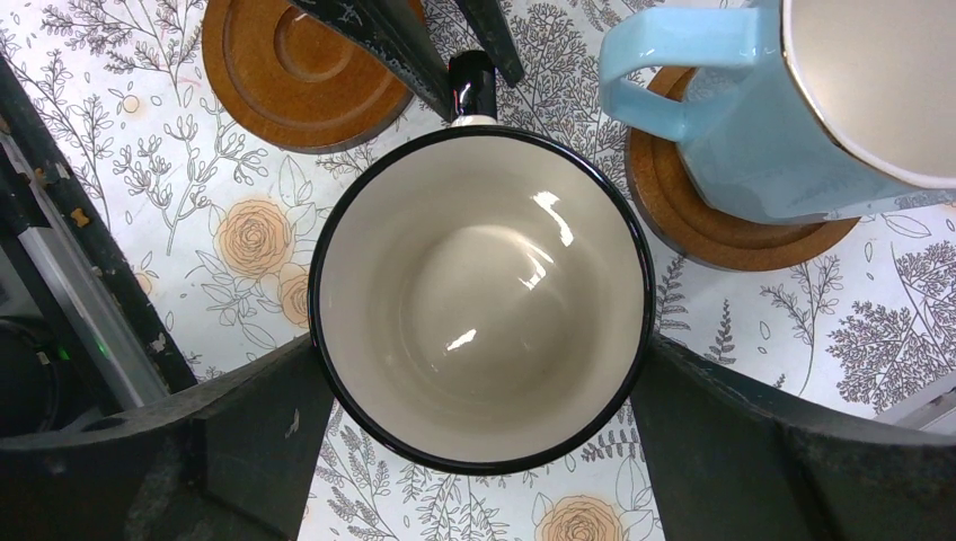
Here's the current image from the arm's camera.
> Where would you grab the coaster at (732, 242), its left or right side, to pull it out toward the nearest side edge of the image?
right
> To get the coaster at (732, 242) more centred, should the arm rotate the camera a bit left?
no
